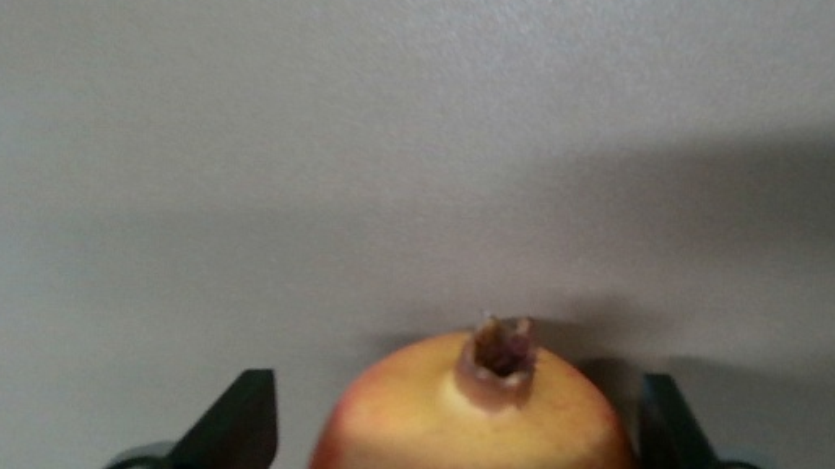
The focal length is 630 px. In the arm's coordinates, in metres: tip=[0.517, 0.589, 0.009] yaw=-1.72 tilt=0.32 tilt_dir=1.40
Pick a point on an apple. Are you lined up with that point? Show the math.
Apple: at (476, 458)
Spot straight below the gripper: (463, 388)
Error right in the picture: about 0.019 m
Error up in the picture: about 0.008 m (as if seen from straight overhead; perspective puts the point's pixel below the landing spot)
Picture right, in the arm's axes = (cos(yaw), sin(yaw)) = (cos(-1.72), sin(-1.72)) = (-0.149, -0.989)
Picture up, in the arm's axes = (-sin(yaw), cos(yaw)) = (0.989, -0.149)
Move = error right * picture right + error up * picture up = 0.019 * (-0.149, -0.989) + 0.008 * (0.989, -0.149) = (0.005, -0.020) m
Goal = tip + move = (0.517, 0.589) + (0.005, -0.020) = (0.522, 0.569) m
Distance to move = sqrt(0.005^2 + (-0.020)^2) = 0.021 m
Lined up (within 0.02 m)? 0.021 >= 0.02, so no
